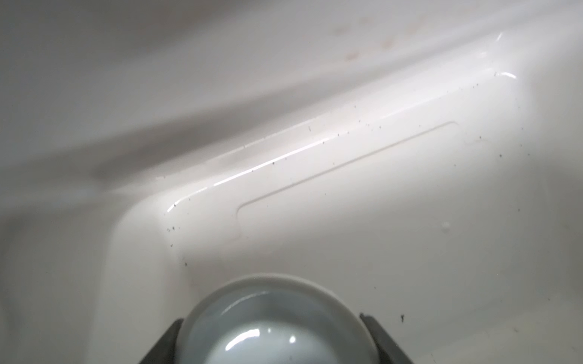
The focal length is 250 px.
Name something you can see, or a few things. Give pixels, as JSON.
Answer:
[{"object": "white ceramic dish", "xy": [276, 351]}]

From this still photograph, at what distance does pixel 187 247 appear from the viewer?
17.4cm

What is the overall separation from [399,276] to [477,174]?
3.58 inches

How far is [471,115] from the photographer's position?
0.633 feet

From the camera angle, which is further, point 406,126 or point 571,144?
point 571,144

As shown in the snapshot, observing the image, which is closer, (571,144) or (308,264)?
(308,264)

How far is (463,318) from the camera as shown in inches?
8.10

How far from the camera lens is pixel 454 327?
0.20 meters

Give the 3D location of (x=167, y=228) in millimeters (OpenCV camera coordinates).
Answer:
(-88, 31, 171)

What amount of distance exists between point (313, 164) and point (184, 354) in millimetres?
132

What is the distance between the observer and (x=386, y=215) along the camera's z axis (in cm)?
19.1

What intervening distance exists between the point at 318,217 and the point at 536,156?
0.17 metres

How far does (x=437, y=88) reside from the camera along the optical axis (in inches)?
7.37

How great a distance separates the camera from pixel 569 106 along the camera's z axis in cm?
20.6

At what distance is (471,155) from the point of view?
196 millimetres

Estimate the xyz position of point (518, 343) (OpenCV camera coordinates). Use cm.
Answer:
(18.2, 12.2, 21.5)

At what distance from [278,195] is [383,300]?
110 millimetres

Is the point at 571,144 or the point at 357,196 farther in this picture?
the point at 571,144
